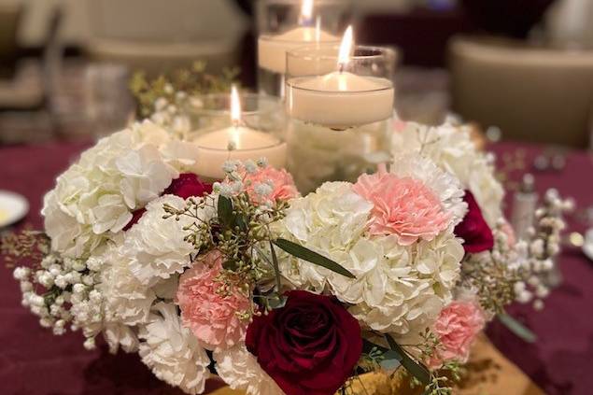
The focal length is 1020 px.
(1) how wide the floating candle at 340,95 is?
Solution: 7.7cm
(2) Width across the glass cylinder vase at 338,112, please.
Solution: 8.1cm
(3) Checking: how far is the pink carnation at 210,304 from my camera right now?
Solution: 67.5cm
